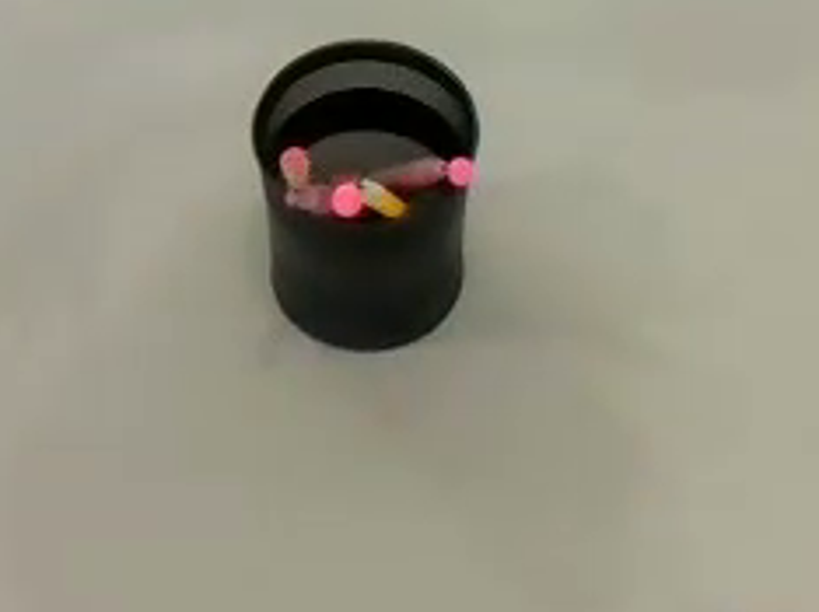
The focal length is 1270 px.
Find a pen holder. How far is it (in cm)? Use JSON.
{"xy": [365, 278], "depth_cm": 47.1}
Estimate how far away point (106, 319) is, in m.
0.53
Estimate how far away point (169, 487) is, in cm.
49.7
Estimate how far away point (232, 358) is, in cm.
52.2
